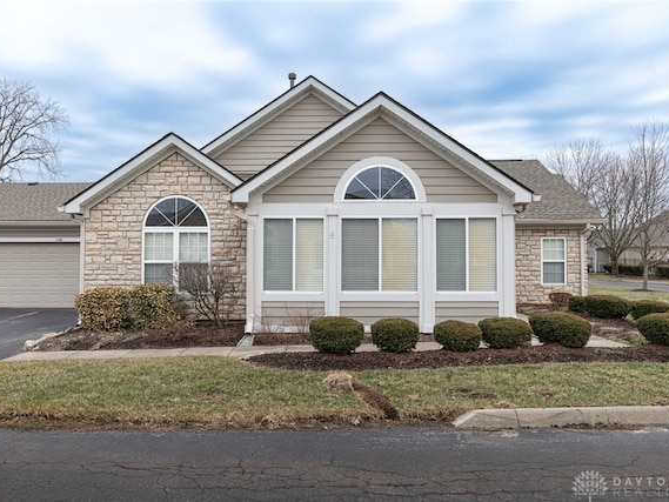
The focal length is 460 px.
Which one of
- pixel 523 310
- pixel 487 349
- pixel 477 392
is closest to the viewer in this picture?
pixel 477 392

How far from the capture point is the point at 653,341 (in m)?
8.71

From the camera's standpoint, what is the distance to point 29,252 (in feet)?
52.9

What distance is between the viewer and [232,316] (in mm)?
11847

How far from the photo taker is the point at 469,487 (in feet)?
12.4

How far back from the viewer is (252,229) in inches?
401

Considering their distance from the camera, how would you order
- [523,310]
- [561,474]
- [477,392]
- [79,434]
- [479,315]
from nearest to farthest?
[561,474] → [79,434] → [477,392] → [479,315] → [523,310]

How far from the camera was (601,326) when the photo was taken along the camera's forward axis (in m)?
11.4

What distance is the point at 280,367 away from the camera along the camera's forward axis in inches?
287

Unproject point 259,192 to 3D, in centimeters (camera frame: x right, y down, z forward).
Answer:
(-169, -132, 1019)

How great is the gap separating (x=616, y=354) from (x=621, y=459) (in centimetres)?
433

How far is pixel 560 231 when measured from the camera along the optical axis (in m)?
15.6

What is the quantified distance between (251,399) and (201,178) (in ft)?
25.2

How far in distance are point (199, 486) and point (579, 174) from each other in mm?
40165

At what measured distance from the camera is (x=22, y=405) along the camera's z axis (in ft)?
18.4

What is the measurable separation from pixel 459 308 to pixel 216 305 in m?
5.76

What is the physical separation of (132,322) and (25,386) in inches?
179

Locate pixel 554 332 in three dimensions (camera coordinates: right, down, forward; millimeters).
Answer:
(4046, 1492, 8461)

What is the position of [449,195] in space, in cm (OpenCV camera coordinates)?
(258, -124, 1025)

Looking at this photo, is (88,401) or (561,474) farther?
(88,401)

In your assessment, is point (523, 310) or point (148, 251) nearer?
point (148, 251)

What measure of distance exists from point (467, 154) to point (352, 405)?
644 cm

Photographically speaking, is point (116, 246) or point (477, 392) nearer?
point (477, 392)
